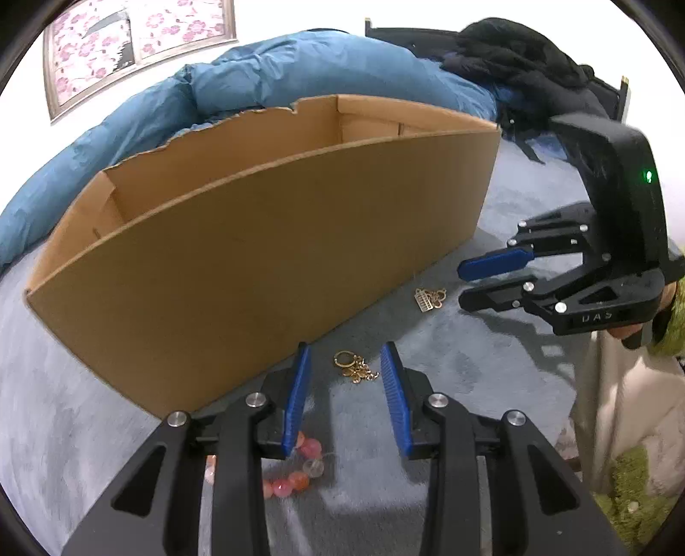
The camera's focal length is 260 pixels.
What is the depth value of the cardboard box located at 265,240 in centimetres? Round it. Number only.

9

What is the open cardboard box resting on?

a grey fabric surface

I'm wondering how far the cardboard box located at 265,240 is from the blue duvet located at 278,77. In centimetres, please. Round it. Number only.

46

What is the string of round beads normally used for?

wearing as jewellery

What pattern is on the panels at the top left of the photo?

pink flowers

